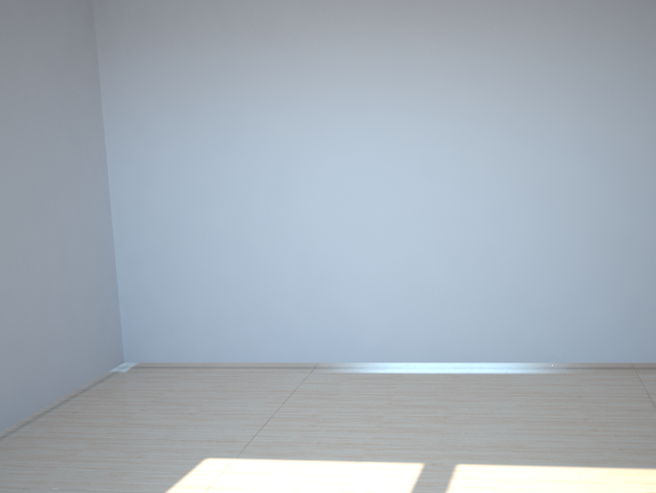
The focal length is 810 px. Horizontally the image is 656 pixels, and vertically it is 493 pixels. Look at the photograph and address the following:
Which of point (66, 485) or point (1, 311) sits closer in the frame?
point (66, 485)

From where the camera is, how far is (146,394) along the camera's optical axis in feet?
19.2

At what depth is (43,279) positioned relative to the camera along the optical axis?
558 centimetres

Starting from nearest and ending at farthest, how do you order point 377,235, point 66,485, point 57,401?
1. point 66,485
2. point 57,401
3. point 377,235

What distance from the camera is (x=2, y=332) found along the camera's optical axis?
5.12 m

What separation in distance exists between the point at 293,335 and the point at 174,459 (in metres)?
1.96

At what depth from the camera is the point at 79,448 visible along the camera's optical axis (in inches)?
189

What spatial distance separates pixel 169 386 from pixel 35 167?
1826 mm

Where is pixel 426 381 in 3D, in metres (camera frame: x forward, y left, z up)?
(5.76, -0.70, -0.97)

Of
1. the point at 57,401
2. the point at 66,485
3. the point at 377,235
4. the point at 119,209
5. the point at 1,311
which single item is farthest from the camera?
the point at 119,209

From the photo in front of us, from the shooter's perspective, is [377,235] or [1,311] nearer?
[1,311]

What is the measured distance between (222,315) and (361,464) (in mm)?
2456

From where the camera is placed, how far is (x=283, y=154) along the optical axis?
618 centimetres

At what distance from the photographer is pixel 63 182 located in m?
5.87

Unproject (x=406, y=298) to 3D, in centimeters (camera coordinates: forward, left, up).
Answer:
(611, -59, -39)

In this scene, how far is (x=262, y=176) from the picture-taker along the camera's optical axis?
6.24 m

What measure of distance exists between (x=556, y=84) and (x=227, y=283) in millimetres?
2893

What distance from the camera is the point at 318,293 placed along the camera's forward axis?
6251 millimetres

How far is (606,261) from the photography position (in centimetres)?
576

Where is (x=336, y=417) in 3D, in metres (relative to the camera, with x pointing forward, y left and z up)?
(5.09, -0.06, -1.08)

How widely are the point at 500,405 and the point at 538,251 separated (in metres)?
1.29

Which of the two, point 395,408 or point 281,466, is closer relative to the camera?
point 281,466

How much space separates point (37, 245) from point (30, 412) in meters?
1.10
